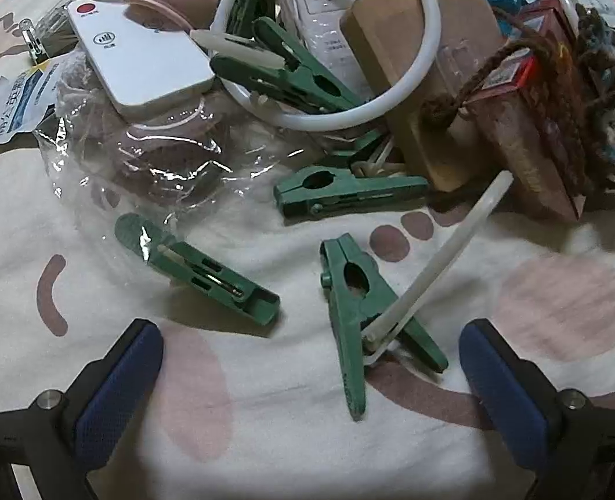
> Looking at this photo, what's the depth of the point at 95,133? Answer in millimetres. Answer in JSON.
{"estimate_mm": 102}
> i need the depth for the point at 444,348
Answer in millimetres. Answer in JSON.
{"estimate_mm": 102}
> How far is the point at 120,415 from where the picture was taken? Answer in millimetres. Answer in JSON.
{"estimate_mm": 77}
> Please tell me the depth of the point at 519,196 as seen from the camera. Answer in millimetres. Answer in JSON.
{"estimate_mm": 114}
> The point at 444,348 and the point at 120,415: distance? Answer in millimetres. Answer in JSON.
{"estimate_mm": 95}
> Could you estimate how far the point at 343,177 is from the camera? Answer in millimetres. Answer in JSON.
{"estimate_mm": 115}
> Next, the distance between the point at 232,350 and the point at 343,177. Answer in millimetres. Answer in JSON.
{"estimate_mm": 65}
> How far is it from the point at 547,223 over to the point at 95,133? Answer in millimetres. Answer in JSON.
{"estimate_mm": 167}
